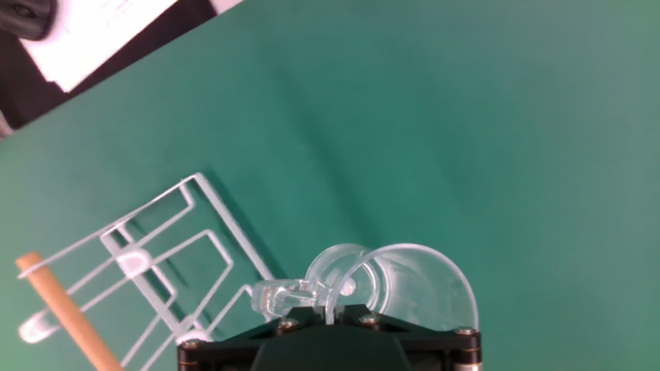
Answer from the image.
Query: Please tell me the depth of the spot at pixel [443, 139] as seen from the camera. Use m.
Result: 0.459
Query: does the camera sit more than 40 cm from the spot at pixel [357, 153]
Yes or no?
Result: Yes.
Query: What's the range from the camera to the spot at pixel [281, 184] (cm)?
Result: 48.8
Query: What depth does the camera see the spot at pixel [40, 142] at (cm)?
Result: 50.5
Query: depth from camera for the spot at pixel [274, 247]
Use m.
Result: 0.506
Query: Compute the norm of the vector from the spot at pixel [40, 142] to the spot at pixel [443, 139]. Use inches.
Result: 16.9
